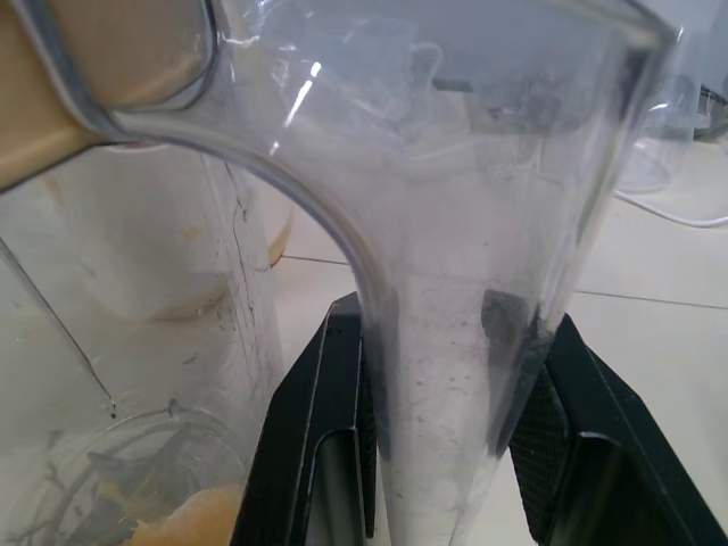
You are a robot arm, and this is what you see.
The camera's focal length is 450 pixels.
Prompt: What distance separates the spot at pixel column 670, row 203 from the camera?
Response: Depth: 352 millimeters.

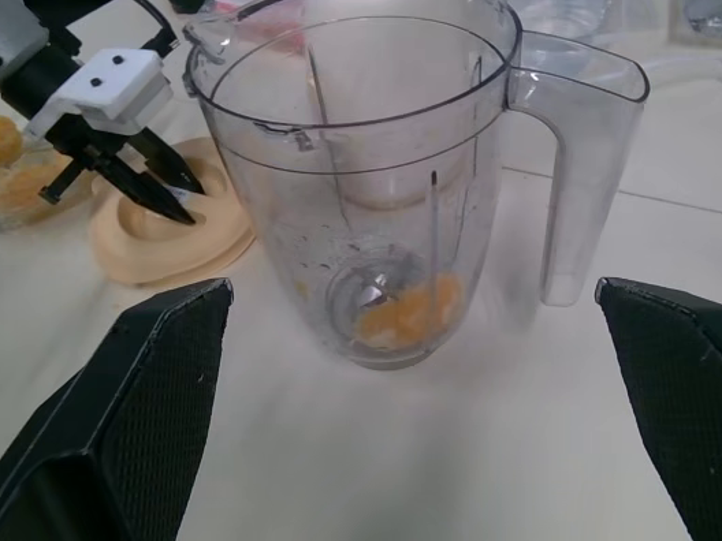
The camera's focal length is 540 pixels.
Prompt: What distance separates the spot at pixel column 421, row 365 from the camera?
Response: Depth: 306 millimeters.

